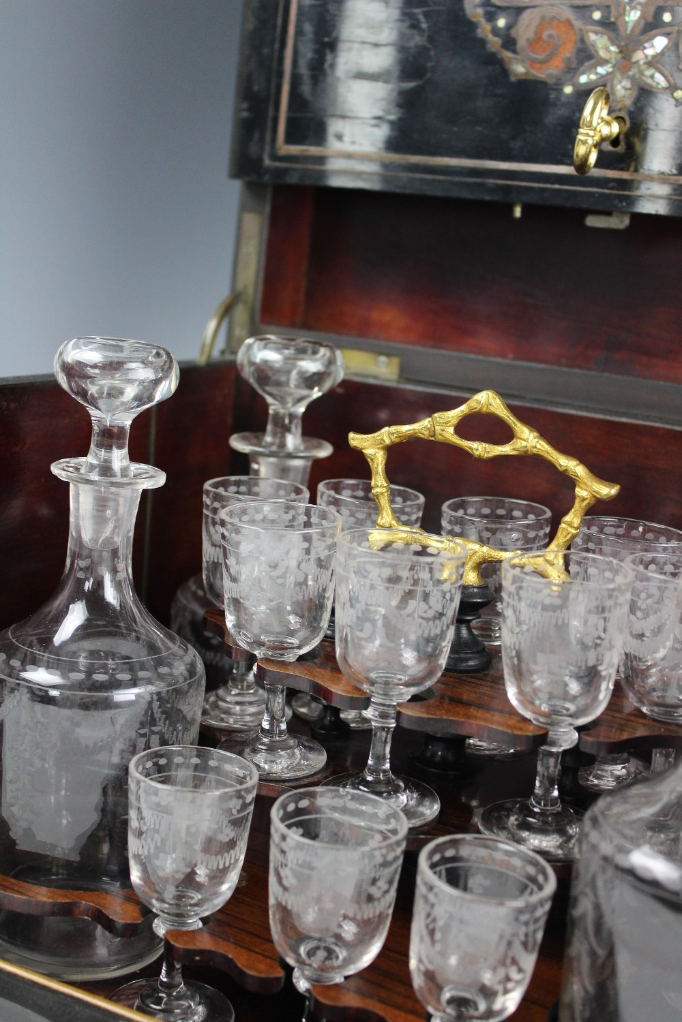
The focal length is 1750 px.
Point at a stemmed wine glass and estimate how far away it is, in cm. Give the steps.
Location: (555, 676)
Endpoints: (534, 848), (571, 551)
Apparent size = sqrt((571 - 534)^2 + (848 - 551)^2) = 299 px
Real size ≈ 9.0 cm
Distance from the camera = focal length * real size / apparent size = 1750 * 9.0 / 299 = 52.7 cm
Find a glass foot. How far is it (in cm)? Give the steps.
Location: (399, 797)
Endpoints: (327, 778), (440, 809)
Apparent size = sqrt((440 - 327)^2 + (809 - 778)^2) = 117 px
Real size ≈ 3.7 cm
Distance from the camera = focal length * real size / apparent size = 1750 * 3.7 / 117 = 55.3 cm
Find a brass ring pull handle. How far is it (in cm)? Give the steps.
Location: (483, 452)
Endpoints: (348, 437), (610, 499)
Apparent size = sqrt((610 - 348)^2 + (499 - 437)^2) = 269 px
Real size ≈ 9.0 cm
Distance from the camera = focal length * real size / apparent size = 1750 * 9.0 / 269 = 58.6 cm
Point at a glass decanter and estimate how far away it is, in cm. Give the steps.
Location: (272, 461)
Endpoints: (211, 721), (300, 338)
Apparent size = sqrt((300 - 211)^2 + (721 - 338)^2) = 393 px
Real size ≈ 15.3 cm
Distance from the camera = focal length * real size / apparent size = 1750 * 15.3 / 393 = 68.1 cm
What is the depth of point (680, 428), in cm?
65.6
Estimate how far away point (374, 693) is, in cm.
53.7
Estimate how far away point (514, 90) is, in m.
0.67
